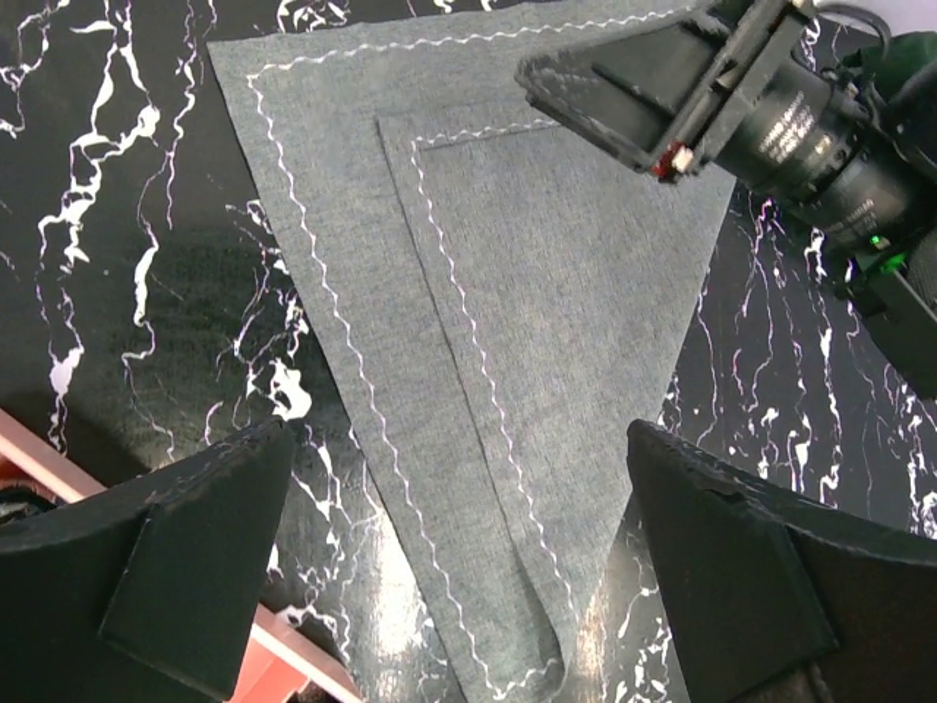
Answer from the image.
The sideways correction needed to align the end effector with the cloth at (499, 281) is 0.9 inches to the right.
